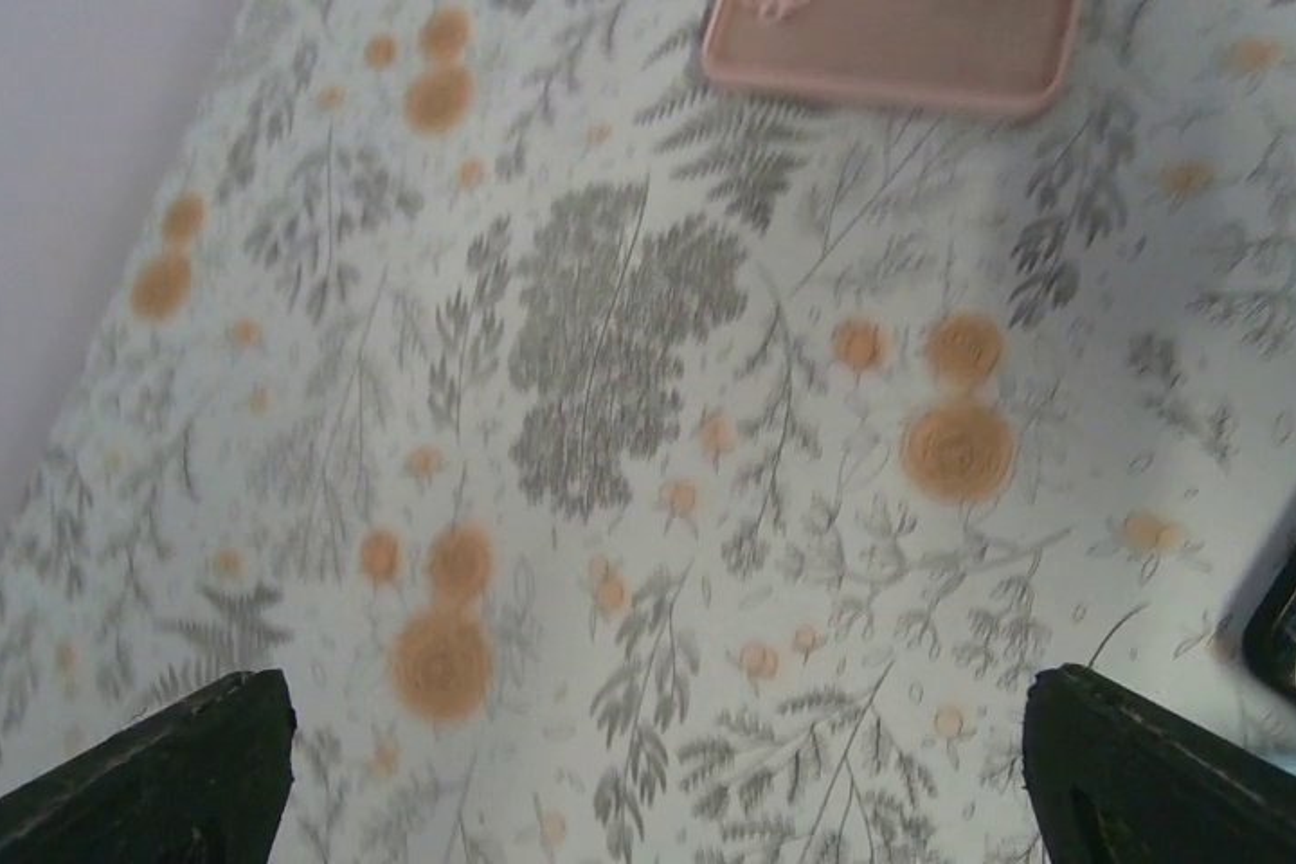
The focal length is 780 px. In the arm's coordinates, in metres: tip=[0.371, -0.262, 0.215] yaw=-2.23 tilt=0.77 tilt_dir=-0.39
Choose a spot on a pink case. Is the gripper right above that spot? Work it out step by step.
Pink case: at (893, 47)
Spot straight below the gripper: (799, 684)
Error right in the picture ≈ 0.060 m
Error up in the picture ≈ 0.263 m
Picture right, in the arm's axes = (cos(yaw), sin(yaw)) = (cos(-2.23), sin(-2.23)) = (-0.612, -0.790)
Picture up, in the arm's axes = (-sin(yaw), cos(yaw)) = (0.790, -0.612)
Move = error right · picture right + error up · picture up = 0.060 · (-0.612, -0.790) + 0.263 · (0.790, -0.612) = (0.171, -0.208) m
New position = tip + move = (0.371, -0.262) + (0.171, -0.208) = (0.542, -0.470) m
Distance to move = √(0.171² + (-0.208)²) = 0.269 m
Lined up (within 0.02 m)? 0.269 ≥ 0.02, so no
